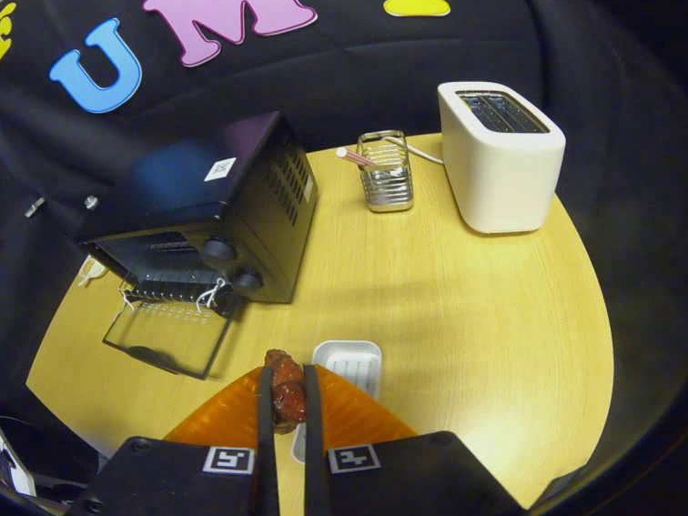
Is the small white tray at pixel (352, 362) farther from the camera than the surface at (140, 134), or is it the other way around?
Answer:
surface at (140, 134)
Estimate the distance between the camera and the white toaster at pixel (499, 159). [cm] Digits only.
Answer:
27.8
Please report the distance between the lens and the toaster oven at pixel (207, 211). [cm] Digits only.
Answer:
25.9
